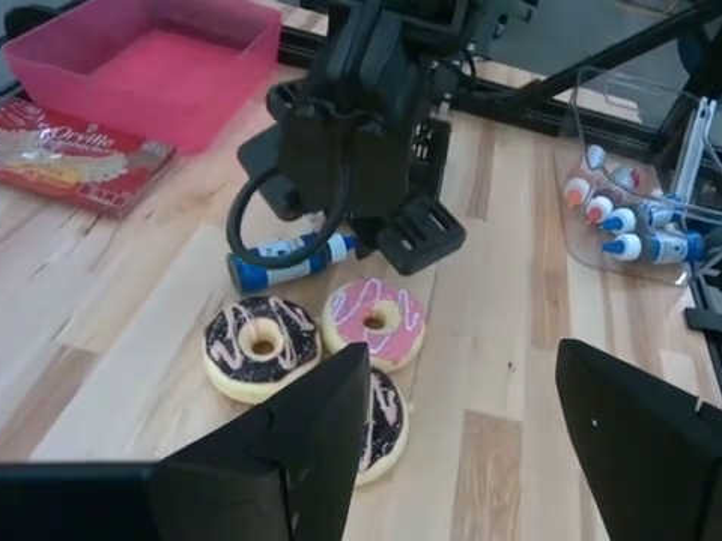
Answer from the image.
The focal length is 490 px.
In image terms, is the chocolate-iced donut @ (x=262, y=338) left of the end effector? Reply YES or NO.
YES.
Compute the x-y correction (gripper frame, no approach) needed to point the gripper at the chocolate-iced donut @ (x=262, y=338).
Left 5.1 inches, then down 4.3 inches.
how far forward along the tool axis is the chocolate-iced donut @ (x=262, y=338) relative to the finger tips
8.7 inches.
